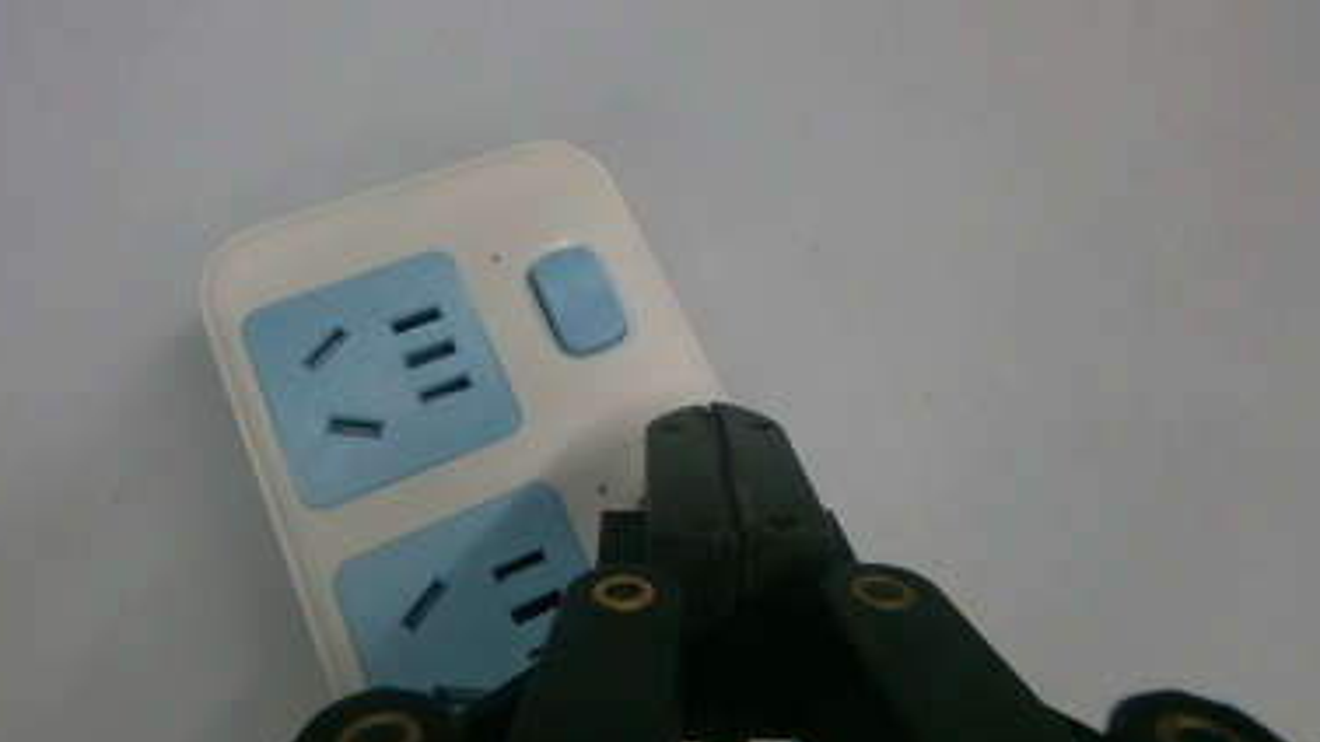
Which one is physically more compact, the blue switch button or the socket? blue switch button
Picture the camera frozen in place: which way must the socket move to reach the horizontal centre of the image? right
